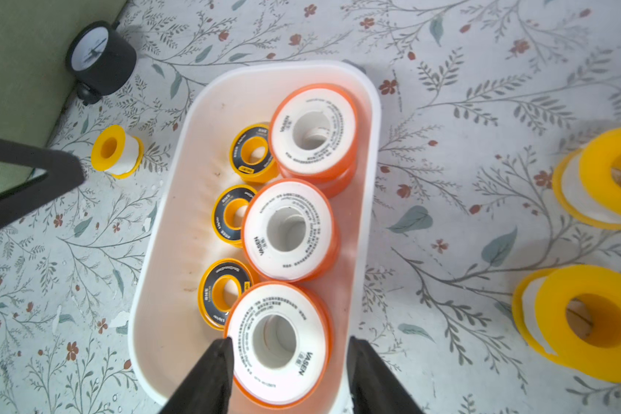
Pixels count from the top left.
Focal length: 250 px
Prompt: how wide would u say the orange sealing tape spool @ (x=295, y=323) is
Answer in mm. Just the number.
Response: 73

Prompt: closer to camera: the orange sealing tape spool @ (x=295, y=323) or the small yellow spool @ (x=118, y=148)?
Response: orange sealing tape spool

Prompt: Find the true width of the small yellow spool @ (x=118, y=148). Answer in mm. Just the number.
Response: 61

